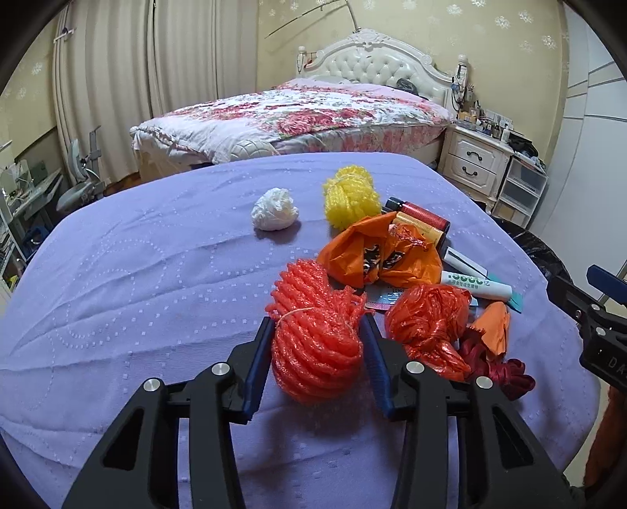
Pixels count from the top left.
Tell me which of the surface at 381,146 and the surface at 502,318 is more distant from the lens.
Answer: The surface at 381,146
Find how much deeper the surface at 281,168 is than the surface at 233,412 in this image. [centimetres] No need to be exact. Say it as you would aloud.
Answer: Twenty-eight centimetres
How far away does the surface at 342,312 sit from the point where this was shot, in centimetres? No need to be exact. Say it as you would aloud.
Answer: Eleven centimetres
How far back from the lens is the surface at 383,428, in centimetres? No need to be exact. Say it as you would aloud.
Answer: Eleven centimetres
